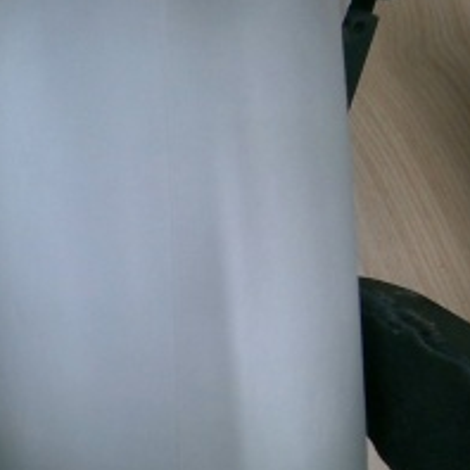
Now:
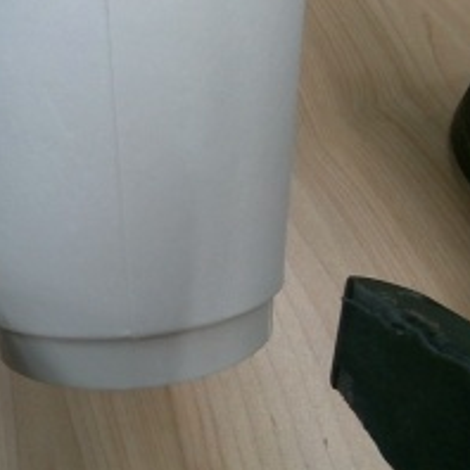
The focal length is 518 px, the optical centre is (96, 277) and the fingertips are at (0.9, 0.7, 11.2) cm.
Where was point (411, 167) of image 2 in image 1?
[456, 127]
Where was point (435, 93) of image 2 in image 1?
out of view
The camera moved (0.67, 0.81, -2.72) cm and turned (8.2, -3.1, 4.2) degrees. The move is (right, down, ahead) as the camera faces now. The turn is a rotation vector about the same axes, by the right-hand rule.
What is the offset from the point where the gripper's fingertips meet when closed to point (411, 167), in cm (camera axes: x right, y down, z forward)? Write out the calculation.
In image 1: (456, 127)
Lens distortion: small
With the camera's turn undone = (456, 127) rotated by (-8.2, 3.1, -4.2) degrees = (476, 174)
Disparity in x = 476 - 411 = 65 px
Pixels from centre = 476 - 96 = 380 px
Depth = (focal length * move right - pixels from centre * move ahead) / disparity = (518 * 0.67 - 380 * (-2.72)) / 65 = (347.06 - (-1033.6)) / 65 = 1380.66 / 65 = 21.2 cm
Right of the camera = (x - centre x) * depth / focal length = (411 - 96) * 21.2 / 518 = 12.9 cm
Down from the camera = (y - centre y) * depth / focal length = (167 - 277) * 21.2 / 518 = -4.5 cm
Offset = (right, down, depth) - fingertips = (12.9, -4.5, 21.2) - (0.9, 0.7, 11.2) = (12.0, -5.2, 10.0) cm
Between the fingers? no
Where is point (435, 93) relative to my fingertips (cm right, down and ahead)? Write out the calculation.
In image 1: out of view, so can't triangulate
Estimated depth: about 23.2 cm
Right of the camera: about 15.4 cm
Down from the camera: about -8.3 cm
Offset = (right, down, depth) - fingertips = (15.4, -8.3, 23.2) - (0.9, 0.7, 11.2) = (14.5, -9.0, 12.0) cm
Between the fingers? no
